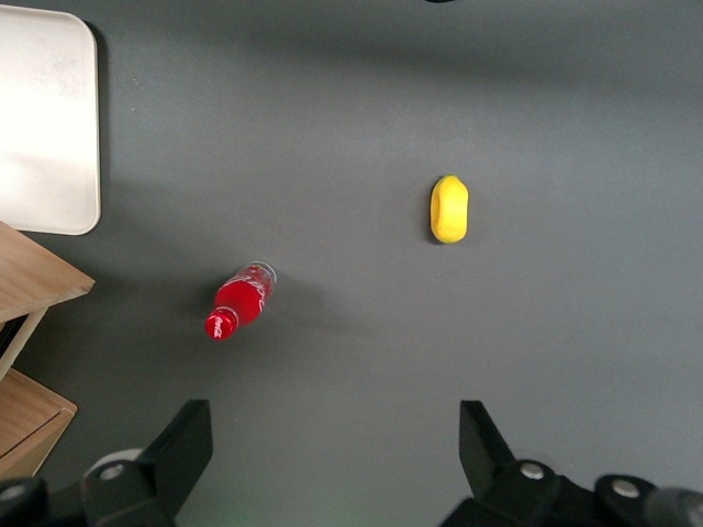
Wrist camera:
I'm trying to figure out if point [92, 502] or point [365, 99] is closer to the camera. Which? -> point [92, 502]
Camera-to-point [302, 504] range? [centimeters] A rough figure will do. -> approx. 66 centimeters
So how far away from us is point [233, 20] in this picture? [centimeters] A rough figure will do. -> approx. 52 centimeters
